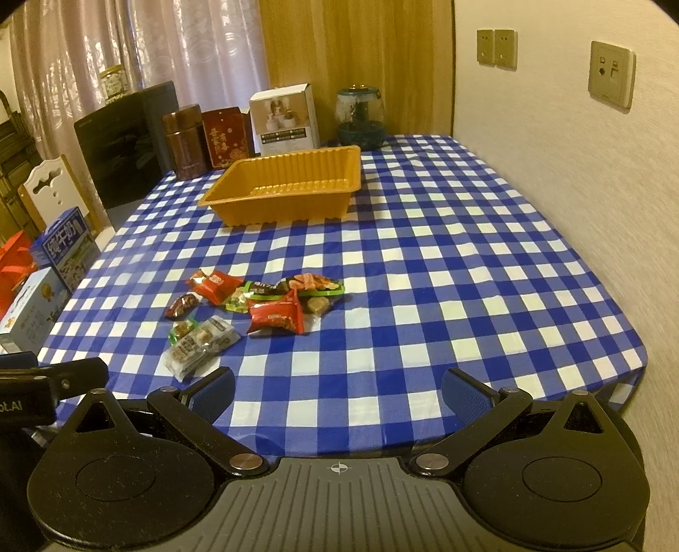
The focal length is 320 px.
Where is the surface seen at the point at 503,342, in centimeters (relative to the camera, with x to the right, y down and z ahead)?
(17.7, 5.3, 30.8)

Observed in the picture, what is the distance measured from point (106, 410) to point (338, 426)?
224 millimetres

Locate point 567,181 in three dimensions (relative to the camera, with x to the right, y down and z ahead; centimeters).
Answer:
(37.5, -18.5, 40.0)

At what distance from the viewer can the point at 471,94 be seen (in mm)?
655

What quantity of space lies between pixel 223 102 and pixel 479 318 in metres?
1.729

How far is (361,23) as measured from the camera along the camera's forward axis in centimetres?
59.6

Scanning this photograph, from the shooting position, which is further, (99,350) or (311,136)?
(311,136)

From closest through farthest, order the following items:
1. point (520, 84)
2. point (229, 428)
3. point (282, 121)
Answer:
point (229, 428) < point (520, 84) < point (282, 121)

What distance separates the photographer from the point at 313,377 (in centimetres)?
30.3

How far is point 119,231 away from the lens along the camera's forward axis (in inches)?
22.85

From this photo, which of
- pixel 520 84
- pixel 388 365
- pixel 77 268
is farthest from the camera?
pixel 77 268

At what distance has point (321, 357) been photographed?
12.58 inches

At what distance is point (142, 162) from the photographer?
86.3 cm

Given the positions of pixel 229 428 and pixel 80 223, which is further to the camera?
pixel 80 223

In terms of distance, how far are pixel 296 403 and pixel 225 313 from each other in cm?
16.2

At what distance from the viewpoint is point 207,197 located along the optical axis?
1.652 ft

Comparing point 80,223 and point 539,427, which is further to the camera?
point 80,223

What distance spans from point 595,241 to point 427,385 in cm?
35.5

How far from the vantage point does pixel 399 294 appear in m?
0.378

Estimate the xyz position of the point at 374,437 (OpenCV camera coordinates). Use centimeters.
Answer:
(3.0, 12.4, 25.2)

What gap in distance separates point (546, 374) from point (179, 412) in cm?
32.7

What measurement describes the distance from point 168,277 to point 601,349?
607mm

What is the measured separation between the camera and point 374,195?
1.880 feet
